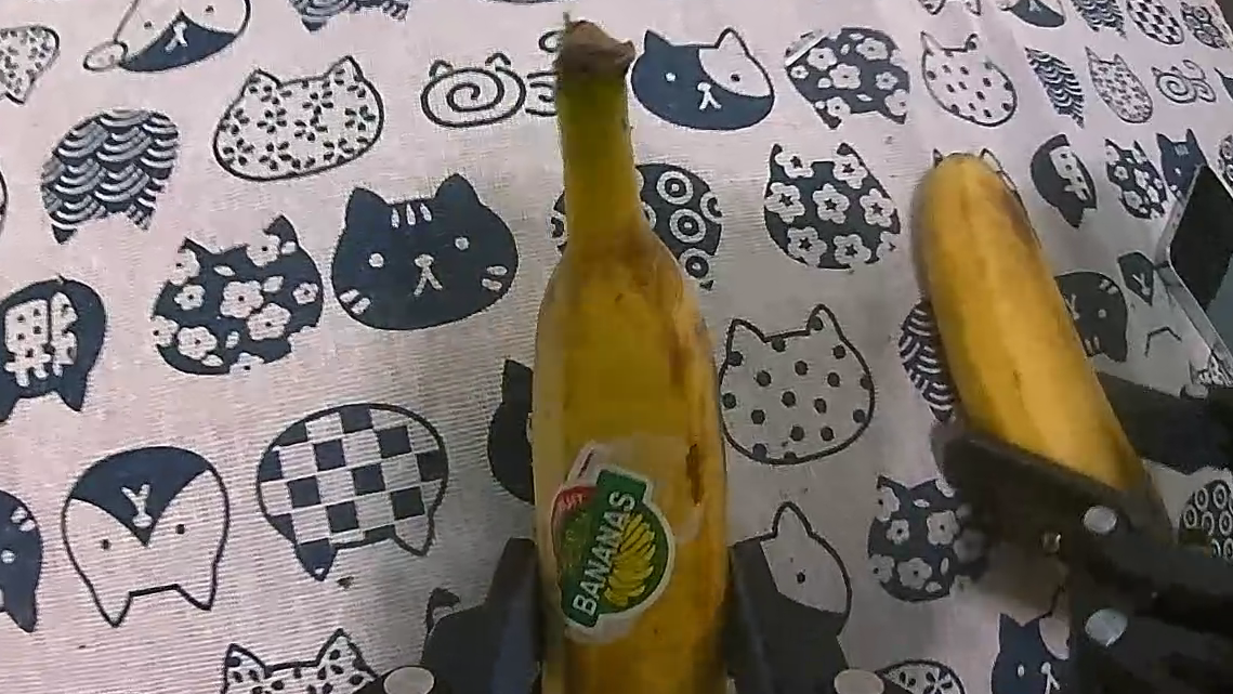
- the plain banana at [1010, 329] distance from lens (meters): 0.14
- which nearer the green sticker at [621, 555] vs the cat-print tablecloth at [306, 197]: green sticker
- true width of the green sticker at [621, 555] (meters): 0.02
